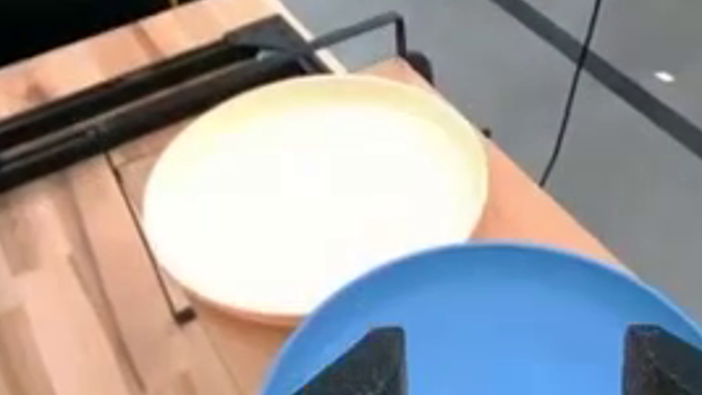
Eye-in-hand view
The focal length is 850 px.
- the point at 582,189 → the point at 588,58 length (meters): 0.53
- the point at 443,388 → the point at 423,166 length (meters): 0.17
- viewer distance to the point at 601,27 (meters): 2.41
- the point at 443,388 z distance from camera (meters): 0.36
- the point at 588,58 z-depth (meters): 2.31
- straight-line distance the point at 601,27 to the point at 491,22 (meters): 0.32
- the point at 491,22 vs the point at 438,385 nearer: point at 438,385
